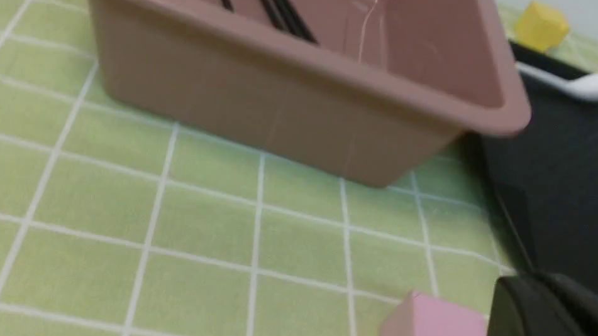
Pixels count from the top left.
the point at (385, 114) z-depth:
0.265 m
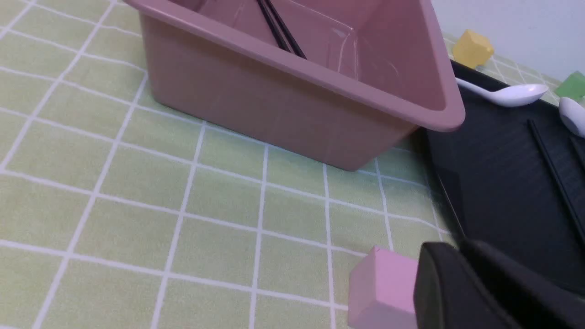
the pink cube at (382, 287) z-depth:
0.219 m
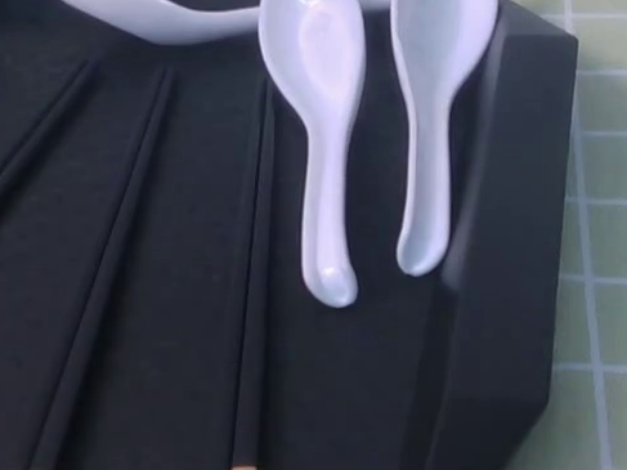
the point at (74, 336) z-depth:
0.372 m
